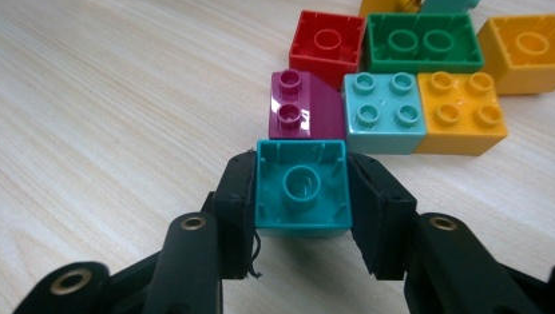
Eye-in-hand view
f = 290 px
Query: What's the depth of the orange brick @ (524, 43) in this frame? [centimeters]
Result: 13.5 centimeters
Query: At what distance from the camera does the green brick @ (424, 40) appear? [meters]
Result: 0.134 meters
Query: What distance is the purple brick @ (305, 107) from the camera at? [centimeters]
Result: 9.6 centimeters
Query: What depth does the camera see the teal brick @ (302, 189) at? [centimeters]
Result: 9.1 centimeters
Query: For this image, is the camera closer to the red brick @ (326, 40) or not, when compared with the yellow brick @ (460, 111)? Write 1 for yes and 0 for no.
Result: 0
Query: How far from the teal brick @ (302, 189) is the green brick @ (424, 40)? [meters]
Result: 0.098 meters
